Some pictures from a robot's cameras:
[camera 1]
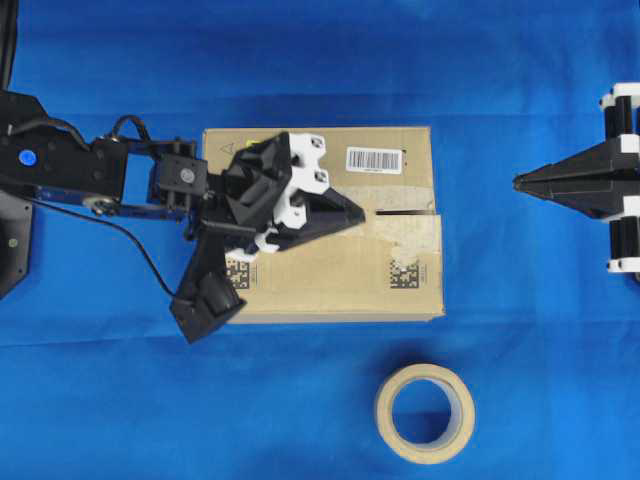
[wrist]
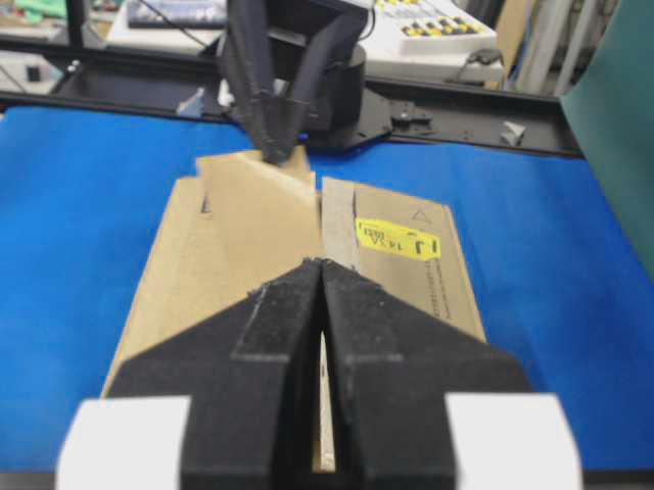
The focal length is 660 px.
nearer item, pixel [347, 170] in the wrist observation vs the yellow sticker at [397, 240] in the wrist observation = yellow sticker at [397, 240] in the wrist observation
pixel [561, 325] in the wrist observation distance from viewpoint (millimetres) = 570
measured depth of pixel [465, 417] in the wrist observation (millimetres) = 80
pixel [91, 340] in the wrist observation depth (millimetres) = 489
